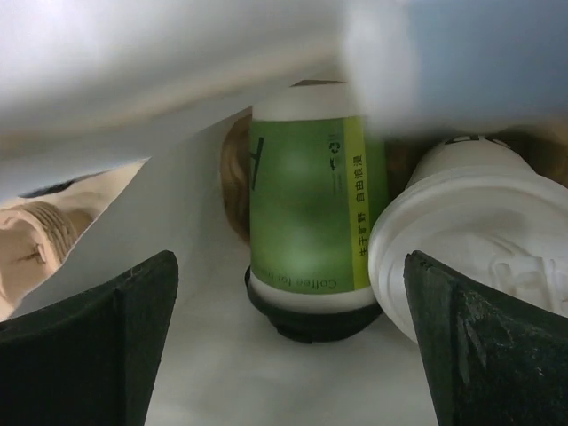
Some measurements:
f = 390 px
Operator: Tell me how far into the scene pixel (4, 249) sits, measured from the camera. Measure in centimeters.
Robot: 39.1 centimeters.
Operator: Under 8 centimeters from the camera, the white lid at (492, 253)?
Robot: No.
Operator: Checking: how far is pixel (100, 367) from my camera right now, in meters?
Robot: 0.091 meters.
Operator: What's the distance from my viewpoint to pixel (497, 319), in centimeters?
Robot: 8.2 centimeters.
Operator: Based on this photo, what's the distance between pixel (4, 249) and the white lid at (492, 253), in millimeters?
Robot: 437 millimeters.
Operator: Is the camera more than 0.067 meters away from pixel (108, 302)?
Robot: Yes.
